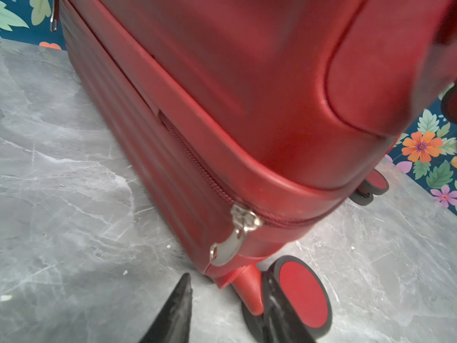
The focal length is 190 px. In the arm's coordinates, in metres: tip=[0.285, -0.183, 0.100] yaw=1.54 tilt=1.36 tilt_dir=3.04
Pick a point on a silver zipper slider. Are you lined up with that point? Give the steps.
Silver zipper slider: pixel (248, 222)
Going straight down, the gripper lands at: (189, 334)
Offset right in the image: about 0.000 m
Offset up in the image: about 0.013 m
Image right, in the arm's axes = (cos(yaw), sin(yaw)) = (cos(1.54), sin(1.54)) = (0.031, 1.000)
Image up, in the arm's axes = (-sin(yaw), cos(yaw)) = (-1.000, 0.031)
Move = offset right * image right + offset up * image up = 0.000 * (0.031, 1.000) + 0.013 * (-1.000, 0.031) = (-0.013, 0.000) m
New position = tip + move = (0.285, -0.183) + (-0.013, 0.000) = (0.272, -0.183) m
Distance to move = sqrt((-0.013)^2 + 0.000^2) = 0.013 m
Lined up (within 0.02 m)? 0.013 < 0.02, so yes
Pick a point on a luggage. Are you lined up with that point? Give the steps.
Luggage: pixel (255, 101)
Going straight down, the gripper lands at: (189, 334)
Offset right in the image: about -0.016 m, after correcting for the viewing angle (in raw pixels, the point is right of the landing spot)
Offset up in the image: about 0.024 m
Image right, in the arm's axes = (cos(yaw), sin(yaw)) = (cos(1.54), sin(1.54)) = (0.031, 1.000)
Image up, in the arm's axes = (-sin(yaw), cos(yaw)) = (-1.000, 0.031)
Move = offset right * image right + offset up * image up = -0.016 * (0.031, 1.000) + 0.024 * (-1.000, 0.031) = (-0.024, -0.015) m
New position = tip + move = (0.285, -0.183) + (-0.024, -0.015) = (0.261, -0.198) m
Distance to move = sqrt((-0.024)^2 + (-0.015)^2) = 0.028 m
Lined up (within 0.02 m)? 0.028 >= 0.02, so no
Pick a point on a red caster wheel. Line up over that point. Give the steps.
Red caster wheel: pixel (299, 282)
Going straight down, the gripper lands at: (189, 334)
Offset right in the image: about 0.076 m
Offset up in the image: about 0.025 m
Image right, in the arm's axes = (cos(yaw), sin(yaw)) = (cos(1.54), sin(1.54)) = (0.031, 1.000)
Image up, in the arm's axes = (-sin(yaw), cos(yaw)) = (-1.000, 0.031)
Move = offset right * image right + offset up * image up = 0.076 * (0.031, 1.000) + 0.025 * (-1.000, 0.031) = (-0.023, 0.077) m
New position = tip + move = (0.285, -0.183) + (-0.023, 0.077) = (0.262, -0.106) m
Distance to move = sqrt((-0.023)^2 + 0.077^2) = 0.080 m
Already lined up (within 0.02 m)? 0.080 >= 0.02, so no
